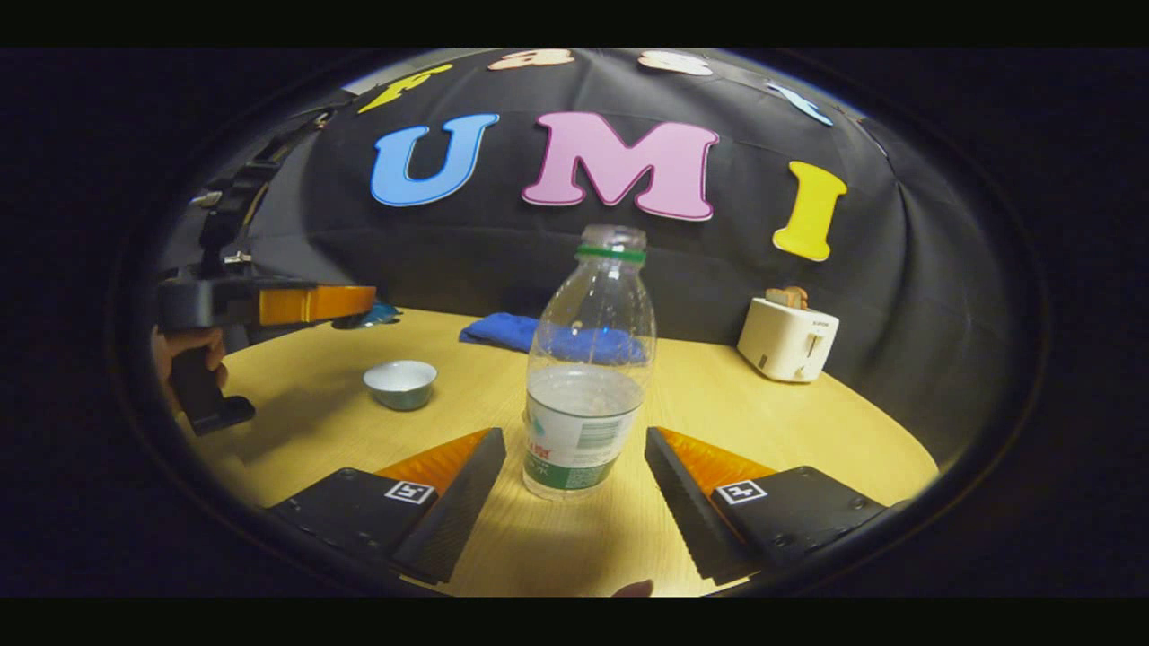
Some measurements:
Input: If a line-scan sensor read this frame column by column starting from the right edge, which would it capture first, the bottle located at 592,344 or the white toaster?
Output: The white toaster
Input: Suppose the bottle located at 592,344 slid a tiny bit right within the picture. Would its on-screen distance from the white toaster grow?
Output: No
